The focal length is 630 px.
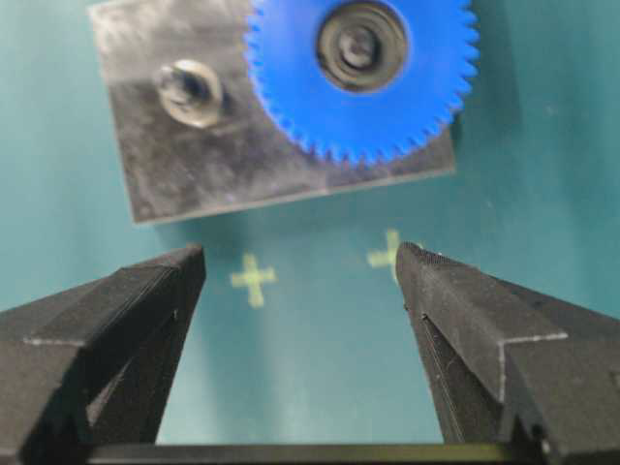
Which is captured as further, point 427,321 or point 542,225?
point 542,225

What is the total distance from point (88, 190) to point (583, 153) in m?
0.240

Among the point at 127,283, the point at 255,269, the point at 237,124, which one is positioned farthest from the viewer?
the point at 255,269

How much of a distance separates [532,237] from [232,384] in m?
0.163

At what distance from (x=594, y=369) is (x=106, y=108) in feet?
0.914

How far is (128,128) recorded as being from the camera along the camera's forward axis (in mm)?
285

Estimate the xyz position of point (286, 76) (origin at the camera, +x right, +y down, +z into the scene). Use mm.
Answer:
(-7, -59, 225)

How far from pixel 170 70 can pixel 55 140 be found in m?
0.115

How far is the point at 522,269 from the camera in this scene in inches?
11.89

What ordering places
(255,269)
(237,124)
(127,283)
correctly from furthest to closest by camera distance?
(255,269) → (237,124) → (127,283)

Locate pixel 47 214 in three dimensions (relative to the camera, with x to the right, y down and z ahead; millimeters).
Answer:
(-130, -14, 317)

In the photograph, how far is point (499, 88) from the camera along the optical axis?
296mm

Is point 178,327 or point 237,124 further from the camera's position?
point 237,124

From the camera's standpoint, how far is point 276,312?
31.3cm

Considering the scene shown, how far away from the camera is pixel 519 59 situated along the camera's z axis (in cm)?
29.4

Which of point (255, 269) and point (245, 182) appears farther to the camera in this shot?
point (255, 269)

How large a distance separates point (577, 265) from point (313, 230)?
5.02 inches

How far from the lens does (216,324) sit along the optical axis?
315 mm

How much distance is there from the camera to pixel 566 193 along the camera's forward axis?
298 mm

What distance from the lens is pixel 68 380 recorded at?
0.280ft

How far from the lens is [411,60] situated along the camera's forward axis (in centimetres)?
22.6

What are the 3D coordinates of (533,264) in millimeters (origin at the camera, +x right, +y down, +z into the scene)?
(109, 11, 301)

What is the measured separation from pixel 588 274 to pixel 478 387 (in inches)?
8.26
